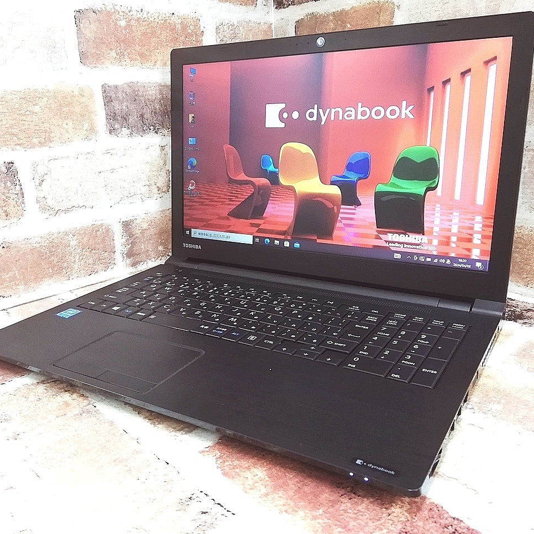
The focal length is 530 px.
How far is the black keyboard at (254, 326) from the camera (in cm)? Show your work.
Opposite edges: (116, 289), (452, 356)
Actual size ≈ 30.7 cm
Apparent size = √((452 − 116)² + (356 − 289)²) = 343 px
Distance = focal length × actual size / apparent size = 530 × 30.7 / 343 = 47.4 cm
